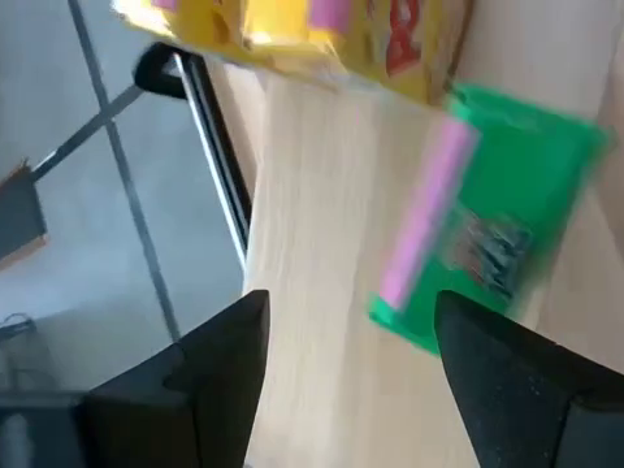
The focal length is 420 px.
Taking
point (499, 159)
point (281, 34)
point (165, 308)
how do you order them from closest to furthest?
1. point (499, 159)
2. point (281, 34)
3. point (165, 308)

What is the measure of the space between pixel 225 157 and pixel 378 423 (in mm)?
341

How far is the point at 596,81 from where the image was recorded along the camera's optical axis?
0.633 feet

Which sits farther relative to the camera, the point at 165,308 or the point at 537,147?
the point at 165,308

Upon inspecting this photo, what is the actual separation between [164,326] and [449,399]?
1900 mm

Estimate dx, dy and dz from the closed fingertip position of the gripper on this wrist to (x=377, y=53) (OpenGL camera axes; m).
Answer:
(0.011, 0.084, -0.041)

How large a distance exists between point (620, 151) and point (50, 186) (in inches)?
104.77

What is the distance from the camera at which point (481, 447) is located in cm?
8.2

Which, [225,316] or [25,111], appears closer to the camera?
[225,316]

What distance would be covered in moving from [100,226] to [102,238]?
59 millimetres

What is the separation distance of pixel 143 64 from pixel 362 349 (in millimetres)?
439

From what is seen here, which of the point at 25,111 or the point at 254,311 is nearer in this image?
the point at 254,311

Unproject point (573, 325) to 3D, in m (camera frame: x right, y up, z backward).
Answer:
(0.213, -0.075, -0.335)

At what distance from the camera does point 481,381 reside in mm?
81

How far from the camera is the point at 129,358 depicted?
6.924 ft

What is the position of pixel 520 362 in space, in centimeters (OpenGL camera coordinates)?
(3.5, -2.1, -6.9)

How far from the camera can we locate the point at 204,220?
5.726 feet

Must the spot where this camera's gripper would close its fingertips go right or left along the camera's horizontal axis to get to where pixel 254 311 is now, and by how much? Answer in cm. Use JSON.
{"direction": "left", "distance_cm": 2.4}

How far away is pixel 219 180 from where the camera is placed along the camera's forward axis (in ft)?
1.640

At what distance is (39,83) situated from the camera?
2319mm

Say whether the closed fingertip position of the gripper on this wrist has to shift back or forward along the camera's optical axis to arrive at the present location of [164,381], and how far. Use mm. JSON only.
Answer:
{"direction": "back", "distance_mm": 49}

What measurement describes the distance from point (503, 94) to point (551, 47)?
0.095 ft

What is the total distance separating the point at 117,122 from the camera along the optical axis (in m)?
1.988

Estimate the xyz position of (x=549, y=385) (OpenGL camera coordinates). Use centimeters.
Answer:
(3.6, -2.3, -6.2)

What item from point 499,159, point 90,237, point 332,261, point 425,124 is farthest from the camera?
point 90,237

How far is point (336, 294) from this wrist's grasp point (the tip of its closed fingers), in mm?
169

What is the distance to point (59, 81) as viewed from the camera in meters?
2.219
